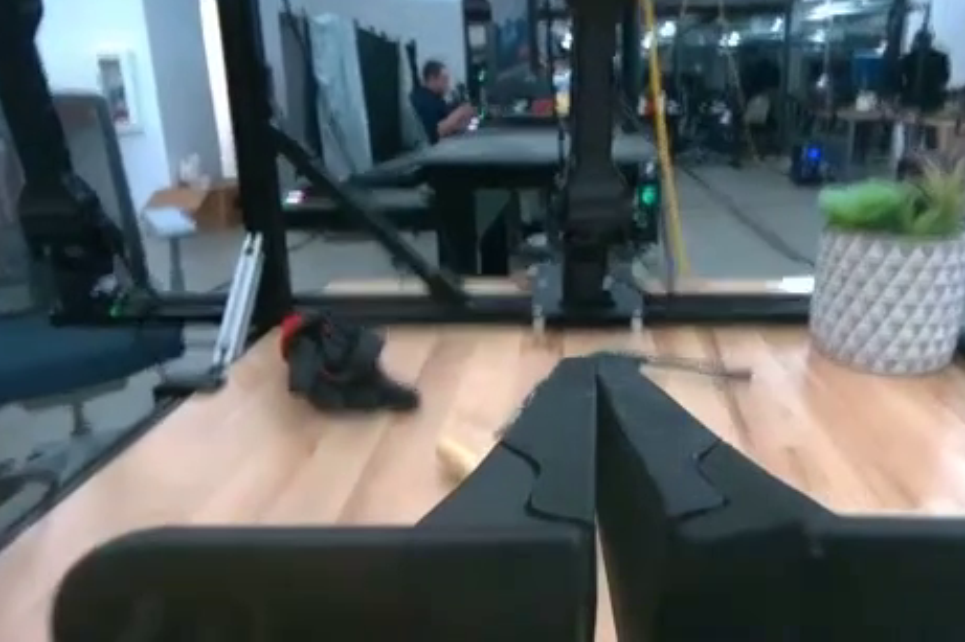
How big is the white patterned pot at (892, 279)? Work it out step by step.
True size ~ 12.6 cm
Edges: (890, 373), (892, 237)
Size in the image = sqrt((892 - 890)**2 + (373 - 237)**2) = 136 px
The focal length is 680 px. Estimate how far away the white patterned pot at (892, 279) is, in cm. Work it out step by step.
Depth = focal length * true size / size in the image = 680 * 12.6 / 136 = 63.0 cm
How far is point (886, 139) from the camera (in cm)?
553.9
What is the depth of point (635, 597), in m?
0.076
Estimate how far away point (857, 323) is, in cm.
62.7
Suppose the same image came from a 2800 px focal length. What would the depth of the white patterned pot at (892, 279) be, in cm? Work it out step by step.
Depth = focal length * true size / size in the image = 2800 * 12.6 / 136 = 259.4 cm
